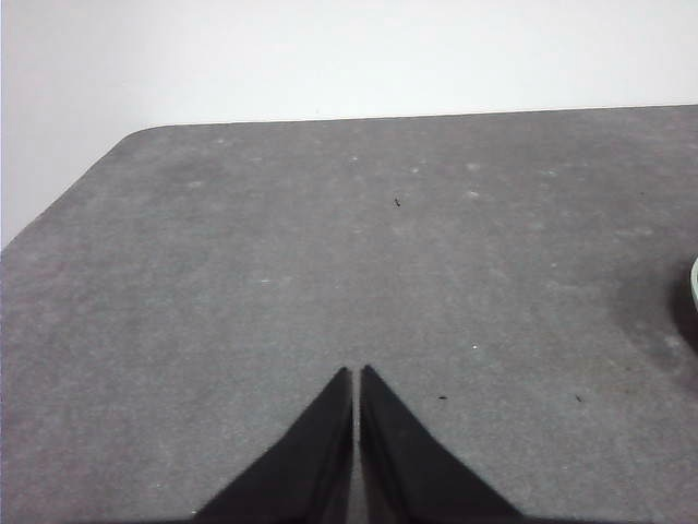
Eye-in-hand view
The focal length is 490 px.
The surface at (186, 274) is 0 mm above the table.
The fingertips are 119 mm off the table.
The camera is 210 mm above the table.
